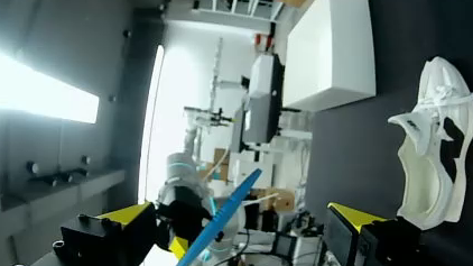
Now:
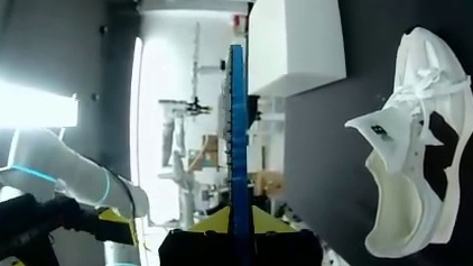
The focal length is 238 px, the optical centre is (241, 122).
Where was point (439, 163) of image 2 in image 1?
[451, 154]
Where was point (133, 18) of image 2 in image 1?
[157, 26]
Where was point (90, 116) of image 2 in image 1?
[105, 116]
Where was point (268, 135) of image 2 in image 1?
[281, 153]
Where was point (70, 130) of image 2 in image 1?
[88, 127]
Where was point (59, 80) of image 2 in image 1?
[81, 76]
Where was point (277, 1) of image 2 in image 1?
[317, 25]
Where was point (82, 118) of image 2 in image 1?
[100, 117]
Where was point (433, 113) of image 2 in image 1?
[446, 118]
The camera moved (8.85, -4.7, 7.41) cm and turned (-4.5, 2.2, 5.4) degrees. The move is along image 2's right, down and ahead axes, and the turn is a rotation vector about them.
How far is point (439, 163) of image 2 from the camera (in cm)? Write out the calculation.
Same point in image 1: (451, 154)
Lens distortion: too large to triangulate
Depth by eye ≈ 19.3 cm
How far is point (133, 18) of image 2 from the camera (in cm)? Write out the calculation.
Same point in image 1: (157, 26)
Lens distortion: too large to triangulate
Depth by eye ≈ 434.6 cm
